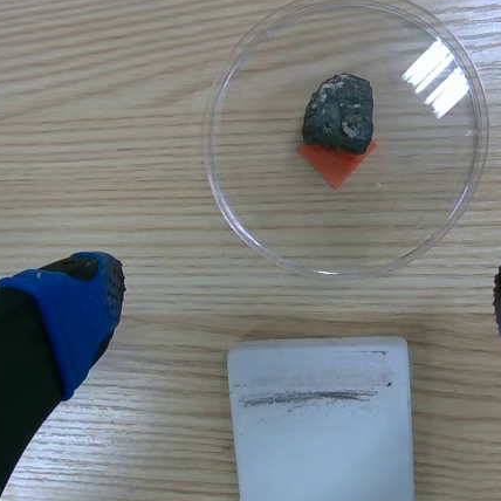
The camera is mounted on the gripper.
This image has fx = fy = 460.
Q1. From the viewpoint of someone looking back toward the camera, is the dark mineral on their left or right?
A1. Left

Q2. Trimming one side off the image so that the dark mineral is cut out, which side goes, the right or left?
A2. Right

